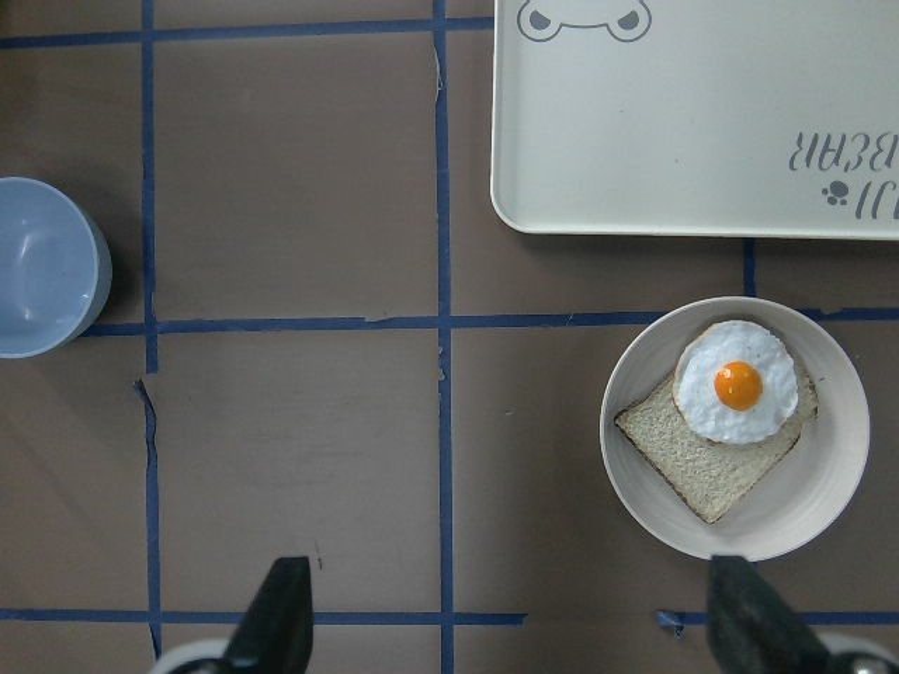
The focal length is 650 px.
(1) I need to center on the plate at (804,494). Shift left or right? Answer in a sentence.
Solution: Relative to the end effector, the plate at (804,494) falls on the right.
(2) How far does the hand need to go straight ahead to be even with the plate at (804,494)? (Unit: centimeters) Answer in a sentence.
Solution: Only counting the approach direction, the plate at (804,494) is forward of the fingertip plane by 33.2 cm.
